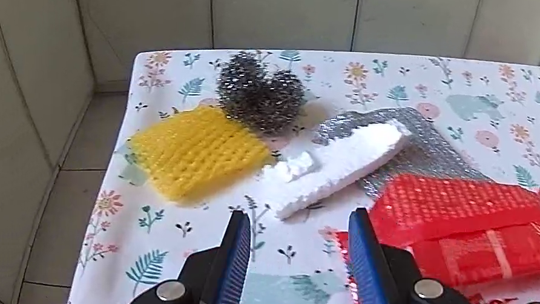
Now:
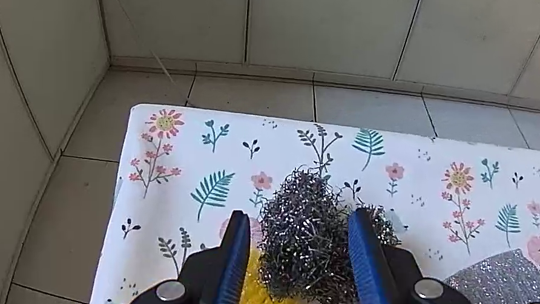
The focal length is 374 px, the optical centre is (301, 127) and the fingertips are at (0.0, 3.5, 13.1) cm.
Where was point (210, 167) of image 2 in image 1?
[190, 76]
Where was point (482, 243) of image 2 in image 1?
[376, 104]
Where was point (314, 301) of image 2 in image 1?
[250, 118]
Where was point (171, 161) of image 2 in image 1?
[165, 77]
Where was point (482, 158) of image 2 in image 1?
[373, 59]
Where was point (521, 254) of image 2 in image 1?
[410, 110]
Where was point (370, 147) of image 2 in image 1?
[291, 57]
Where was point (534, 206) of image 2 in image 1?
[421, 87]
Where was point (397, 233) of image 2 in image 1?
[308, 99]
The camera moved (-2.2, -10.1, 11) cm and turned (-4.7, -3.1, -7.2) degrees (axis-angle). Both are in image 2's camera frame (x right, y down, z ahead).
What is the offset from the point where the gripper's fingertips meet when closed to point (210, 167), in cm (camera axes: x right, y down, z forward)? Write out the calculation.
In image 1: (190, 76)
Lens distortion: small
Corrected for the turn = (190, 76) rotated by (4.7, 3.1, 7.2) degrees = (219, 33)
Disparity in y = 33 − 167 = -134 px
Pixels from centre = 33 − 127 = -94 px
Depth = (focal length × move down − pixels from centre × move ahead) ÷ disparity = (374 × (-10.1) − (-94) × 11) ÷ (-134) = (-3777.4 − (-1034)) ÷ (-134) = -2743.4 ÷ (-134) = 20.5 cm
Right of the camera = (x − centre x) × depth ÷ focal length = (210 − 301) × 20.5 ÷ 374 = -5.0 cm
Down from the camera = (y − centre y) × depth ÷ focal length = (167 − 127) × 20.5 ÷ 374 = 2.2 cm
Offset = (right, down, depth) − fingertips = (-5.0, 2.2, 20.5) − (0.0, 3.5, 13.1) = (-5.0, -1.3, 7.4) cm
Between the fingers? no
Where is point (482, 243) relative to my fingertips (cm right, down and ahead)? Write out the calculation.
In image 1: (376, 104)
Lens distortion: too large to triangulate
Depth ≈ 19.0 cm
Right of the camera ≈ 10.4 cm
Down from the camera ≈ 6.6 cm
Offset = (right, down, depth) − fingertips = (10.4, 6.6, 19.0) − (0.0, 3.5, 13.1) = (10.4, 3.1, 5.9) cm
Between the fingers? no
